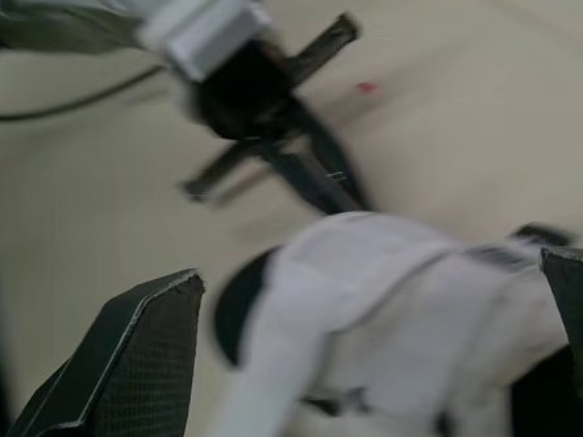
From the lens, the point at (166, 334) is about 8.4 cm away.
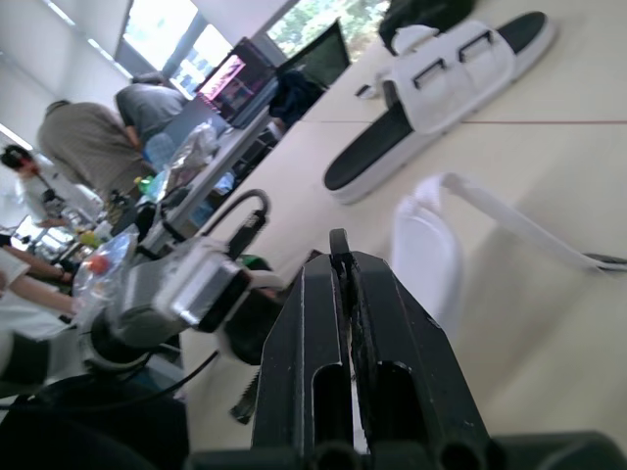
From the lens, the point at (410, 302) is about 7.3 cm away.
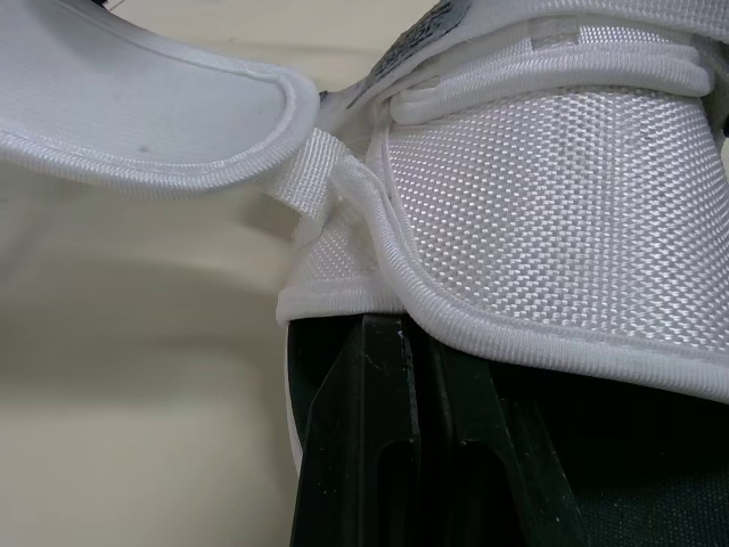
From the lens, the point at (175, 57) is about 9.8 cm away.
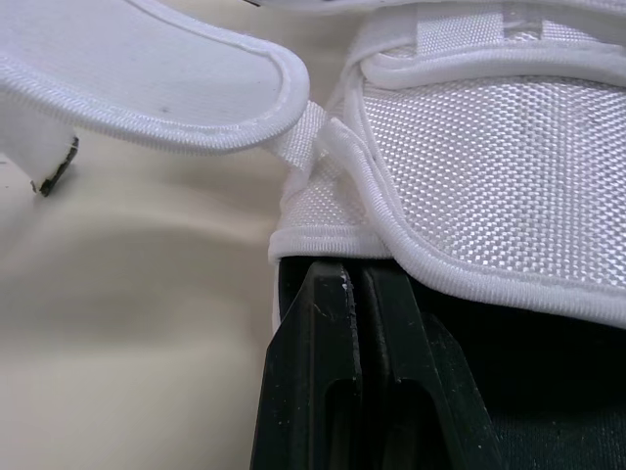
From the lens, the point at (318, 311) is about 6.4 cm away.
